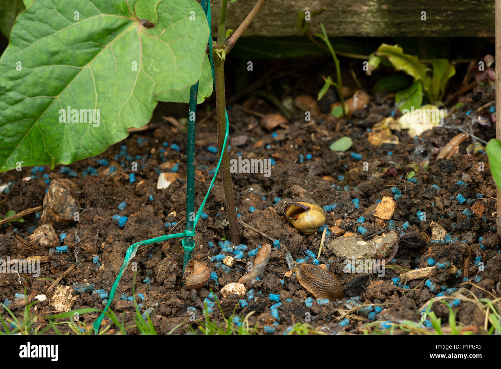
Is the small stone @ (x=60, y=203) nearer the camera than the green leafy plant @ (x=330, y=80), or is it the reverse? the small stone
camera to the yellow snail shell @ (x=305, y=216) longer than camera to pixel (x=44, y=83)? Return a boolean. true
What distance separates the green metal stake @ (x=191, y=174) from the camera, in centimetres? 32.1 centimetres
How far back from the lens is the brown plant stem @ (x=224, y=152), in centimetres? 32.7 centimetres
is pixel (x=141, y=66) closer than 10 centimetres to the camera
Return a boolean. false
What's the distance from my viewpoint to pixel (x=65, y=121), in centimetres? 29.2 centimetres
